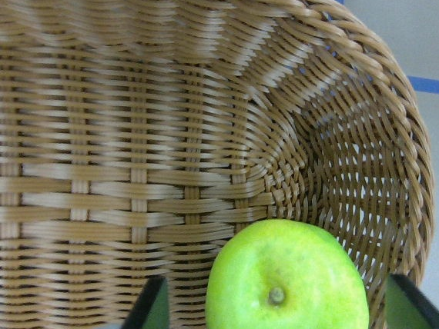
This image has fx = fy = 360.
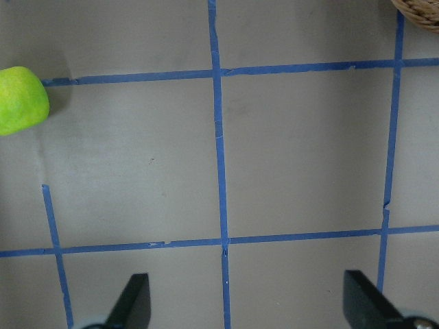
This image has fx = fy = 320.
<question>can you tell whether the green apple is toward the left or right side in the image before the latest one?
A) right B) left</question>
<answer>A</answer>
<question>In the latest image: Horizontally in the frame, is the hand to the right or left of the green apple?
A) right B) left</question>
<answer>A</answer>
